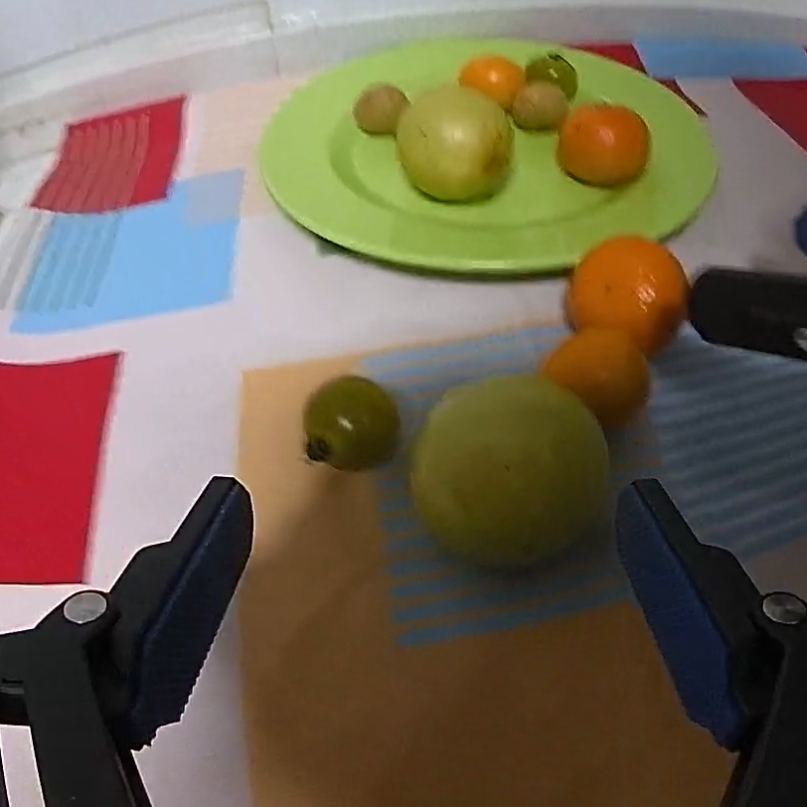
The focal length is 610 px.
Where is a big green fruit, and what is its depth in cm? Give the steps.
Position in the image: (453, 134)
Edges: (397, 143), (513, 143)
Span in the image = 513 - 397 = 116 px
True span ≈ 4.7 cm
Distance = focal length · true span / span in the image = 610 · 4.7 / 116 = 24.7 cm
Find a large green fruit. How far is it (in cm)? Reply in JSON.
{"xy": [509, 479], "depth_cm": 12.8}
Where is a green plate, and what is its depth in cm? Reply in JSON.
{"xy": [332, 179], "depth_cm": 26.5}
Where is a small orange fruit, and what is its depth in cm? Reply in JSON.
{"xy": [597, 367], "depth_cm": 16.5}
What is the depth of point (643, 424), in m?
0.18
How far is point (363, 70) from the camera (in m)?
0.33
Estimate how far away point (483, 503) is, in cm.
12.8
